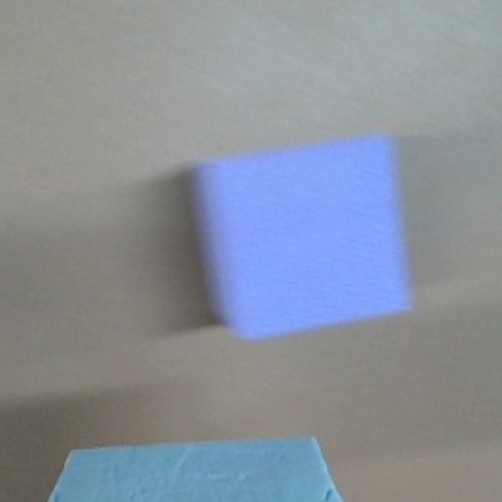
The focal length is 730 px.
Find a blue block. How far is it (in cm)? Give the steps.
Location: (302, 236)
Opposite edges: (291, 150), (317, 325)
Span in the image = √((317 - 291)² + (325 - 150)²) = 177 px
Actual span ≈ 5.8 cm
Distance from the camera = focal length × actual span / span in the image = 730 × 5.8 / 177 = 23.9 cm
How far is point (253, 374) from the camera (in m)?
0.310
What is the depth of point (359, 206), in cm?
23.8
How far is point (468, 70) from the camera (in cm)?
29.4
